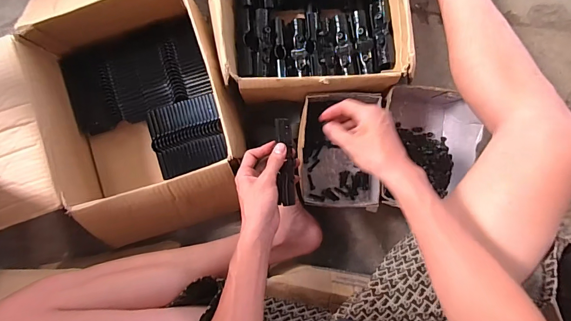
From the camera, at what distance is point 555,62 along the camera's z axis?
69.4cm

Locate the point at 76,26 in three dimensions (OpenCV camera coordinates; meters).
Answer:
(-0.360, -0.231, 0.613)

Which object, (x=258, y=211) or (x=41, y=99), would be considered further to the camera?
(x=41, y=99)

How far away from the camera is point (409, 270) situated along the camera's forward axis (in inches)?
19.17

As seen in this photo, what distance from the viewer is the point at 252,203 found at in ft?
1.579

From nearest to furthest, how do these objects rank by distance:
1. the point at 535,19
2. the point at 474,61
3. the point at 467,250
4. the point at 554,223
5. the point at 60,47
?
the point at 467,250
the point at 554,223
the point at 474,61
the point at 60,47
the point at 535,19

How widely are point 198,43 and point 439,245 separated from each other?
1.538 feet

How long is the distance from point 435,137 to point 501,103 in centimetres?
18.1

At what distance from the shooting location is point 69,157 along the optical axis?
61.9 cm

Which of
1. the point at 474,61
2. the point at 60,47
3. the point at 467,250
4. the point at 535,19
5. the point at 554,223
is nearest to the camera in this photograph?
the point at 467,250

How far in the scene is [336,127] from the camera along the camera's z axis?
1.670 ft

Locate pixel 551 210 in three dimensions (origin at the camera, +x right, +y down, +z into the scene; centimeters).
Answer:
(33.5, 6.3, 44.8)

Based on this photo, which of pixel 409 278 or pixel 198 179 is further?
pixel 198 179

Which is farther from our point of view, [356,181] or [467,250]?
[356,181]

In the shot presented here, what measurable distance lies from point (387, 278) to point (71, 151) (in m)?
0.567

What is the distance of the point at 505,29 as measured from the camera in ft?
1.822

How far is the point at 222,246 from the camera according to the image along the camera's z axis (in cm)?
55.2

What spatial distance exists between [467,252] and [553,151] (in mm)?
200

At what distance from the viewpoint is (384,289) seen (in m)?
0.492

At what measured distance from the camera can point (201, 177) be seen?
22.85 inches

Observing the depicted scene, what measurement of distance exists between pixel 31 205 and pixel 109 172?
0.148 m

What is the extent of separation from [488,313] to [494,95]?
322mm

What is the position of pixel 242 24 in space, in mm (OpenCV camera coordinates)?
(-80, -252, 658)
